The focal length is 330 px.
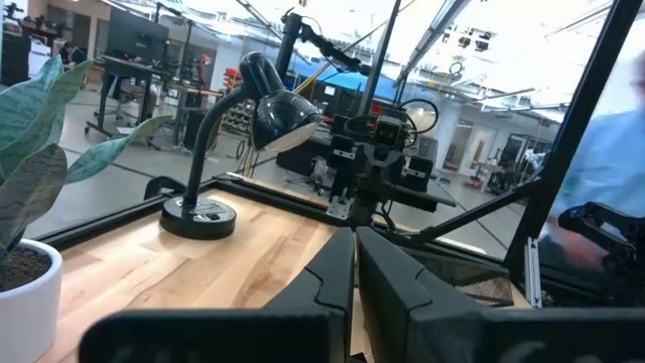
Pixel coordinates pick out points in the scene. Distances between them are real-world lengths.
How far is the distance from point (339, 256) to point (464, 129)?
16.849 feet

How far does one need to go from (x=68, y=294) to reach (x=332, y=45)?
1.359m

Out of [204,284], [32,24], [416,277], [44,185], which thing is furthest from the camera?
[32,24]

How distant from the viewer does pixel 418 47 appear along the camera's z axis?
4537 mm

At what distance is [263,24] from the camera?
4.902 meters

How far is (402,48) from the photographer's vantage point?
4.529 m

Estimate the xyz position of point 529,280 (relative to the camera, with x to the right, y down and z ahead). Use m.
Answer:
(0.413, 0.194, 0.655)

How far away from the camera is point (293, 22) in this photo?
50.72 inches

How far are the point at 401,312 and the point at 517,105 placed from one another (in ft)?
17.799

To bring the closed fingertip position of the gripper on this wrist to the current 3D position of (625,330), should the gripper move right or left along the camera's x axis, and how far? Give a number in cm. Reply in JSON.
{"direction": "right", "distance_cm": 2.2}

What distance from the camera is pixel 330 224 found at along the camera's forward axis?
80.0 centimetres

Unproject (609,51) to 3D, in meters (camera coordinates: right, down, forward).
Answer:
(0.600, -0.281, 0.684)

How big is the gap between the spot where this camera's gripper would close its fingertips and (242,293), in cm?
37.3

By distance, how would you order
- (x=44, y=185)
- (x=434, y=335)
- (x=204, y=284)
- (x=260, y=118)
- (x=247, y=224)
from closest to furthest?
1. (x=434, y=335)
2. (x=44, y=185)
3. (x=204, y=284)
4. (x=260, y=118)
5. (x=247, y=224)

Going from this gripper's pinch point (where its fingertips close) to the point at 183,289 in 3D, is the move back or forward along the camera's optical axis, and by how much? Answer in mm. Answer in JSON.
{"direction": "forward", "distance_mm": 307}

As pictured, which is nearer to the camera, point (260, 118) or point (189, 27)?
point (260, 118)

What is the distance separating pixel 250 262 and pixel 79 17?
18.171 feet

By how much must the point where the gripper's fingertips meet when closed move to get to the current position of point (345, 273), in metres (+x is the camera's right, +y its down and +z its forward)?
(-0.006, 0.001, -0.037)

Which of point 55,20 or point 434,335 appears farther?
point 55,20

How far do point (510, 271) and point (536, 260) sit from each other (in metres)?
0.064

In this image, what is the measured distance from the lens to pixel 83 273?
1.277 ft

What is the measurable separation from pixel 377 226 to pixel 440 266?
227 millimetres

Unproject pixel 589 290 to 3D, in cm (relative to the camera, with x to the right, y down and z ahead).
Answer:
(58.5, 23.5, 71.6)

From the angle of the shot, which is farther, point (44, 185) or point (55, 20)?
point (55, 20)

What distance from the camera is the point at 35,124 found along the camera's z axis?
227mm

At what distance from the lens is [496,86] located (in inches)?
182.85

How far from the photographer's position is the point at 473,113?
4.720 metres
